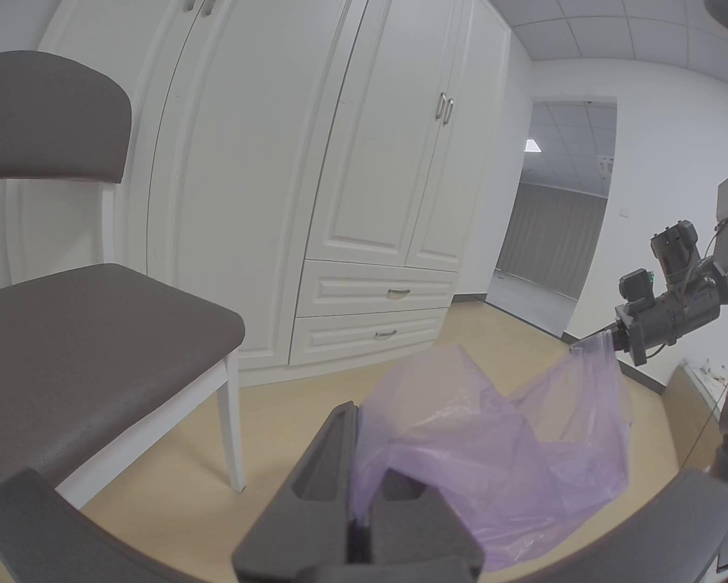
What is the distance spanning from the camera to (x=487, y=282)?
8.411 ft

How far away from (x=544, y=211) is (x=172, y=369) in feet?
23.732

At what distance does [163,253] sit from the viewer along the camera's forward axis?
44.6 cm

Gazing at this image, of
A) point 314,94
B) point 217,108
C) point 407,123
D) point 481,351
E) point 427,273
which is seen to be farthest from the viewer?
point 481,351

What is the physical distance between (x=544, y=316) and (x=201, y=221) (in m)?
3.460

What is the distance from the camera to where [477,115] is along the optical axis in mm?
814

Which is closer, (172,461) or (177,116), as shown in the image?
(177,116)

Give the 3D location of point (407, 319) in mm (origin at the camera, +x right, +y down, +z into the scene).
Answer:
(186, 120, 1030)

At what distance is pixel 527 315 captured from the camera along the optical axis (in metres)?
2.497

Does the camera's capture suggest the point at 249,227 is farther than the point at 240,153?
Yes

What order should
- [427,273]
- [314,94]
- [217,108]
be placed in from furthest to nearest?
[427,273]
[314,94]
[217,108]

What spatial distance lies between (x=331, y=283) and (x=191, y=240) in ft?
1.343

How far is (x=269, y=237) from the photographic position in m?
0.581

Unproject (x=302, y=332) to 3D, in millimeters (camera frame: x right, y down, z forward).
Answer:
(-194, 131, 752)

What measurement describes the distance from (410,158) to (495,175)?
1.770 metres

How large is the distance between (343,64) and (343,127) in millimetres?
178

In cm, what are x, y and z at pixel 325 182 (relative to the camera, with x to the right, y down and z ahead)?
(-10.1, -29.1, 60.5)

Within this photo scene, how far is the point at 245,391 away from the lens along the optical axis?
0.703 m

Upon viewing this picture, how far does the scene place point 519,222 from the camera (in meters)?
5.546

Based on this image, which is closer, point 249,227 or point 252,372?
point 249,227

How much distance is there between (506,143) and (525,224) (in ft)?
14.537

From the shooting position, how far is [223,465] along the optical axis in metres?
0.449

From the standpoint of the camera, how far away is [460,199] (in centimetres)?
93.5
